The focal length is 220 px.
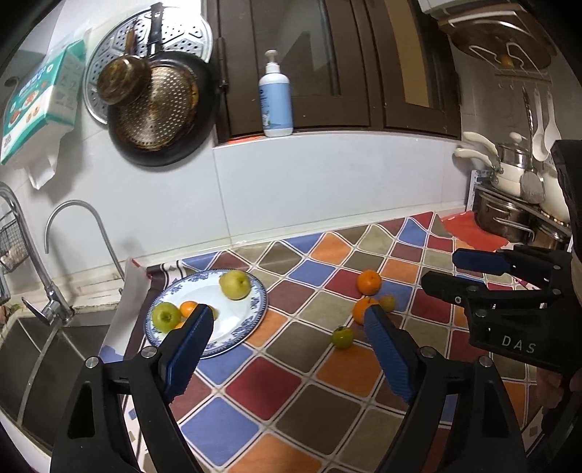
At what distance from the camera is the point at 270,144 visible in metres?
0.40

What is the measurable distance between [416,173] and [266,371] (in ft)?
1.81

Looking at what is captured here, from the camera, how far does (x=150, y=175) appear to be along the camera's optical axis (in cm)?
36.2

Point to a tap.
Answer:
[93,210]

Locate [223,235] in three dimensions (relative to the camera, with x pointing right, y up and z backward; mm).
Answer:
(-137, 25, -456)

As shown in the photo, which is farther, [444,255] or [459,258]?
[444,255]

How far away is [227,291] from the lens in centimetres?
35.2

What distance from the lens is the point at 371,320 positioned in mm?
99

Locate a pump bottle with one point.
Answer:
(275, 98)

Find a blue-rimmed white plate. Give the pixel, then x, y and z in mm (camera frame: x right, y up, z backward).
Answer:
(233,328), at (-82, -120, -311)

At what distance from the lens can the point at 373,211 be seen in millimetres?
509

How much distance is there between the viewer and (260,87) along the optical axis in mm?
352

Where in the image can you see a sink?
[44, 349]

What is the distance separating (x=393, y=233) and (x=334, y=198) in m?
0.17

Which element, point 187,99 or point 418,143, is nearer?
point 187,99

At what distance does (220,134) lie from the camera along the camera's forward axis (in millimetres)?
420

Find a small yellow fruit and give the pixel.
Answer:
(387, 302)

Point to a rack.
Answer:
[521,202]

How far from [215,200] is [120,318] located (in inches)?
11.47

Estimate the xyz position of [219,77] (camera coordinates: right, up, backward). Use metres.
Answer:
(-0.141, 0.350, -0.348)

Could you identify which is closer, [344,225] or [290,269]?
[290,269]

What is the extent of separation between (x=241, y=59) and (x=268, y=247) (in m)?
0.42

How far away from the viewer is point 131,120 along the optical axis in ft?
0.88
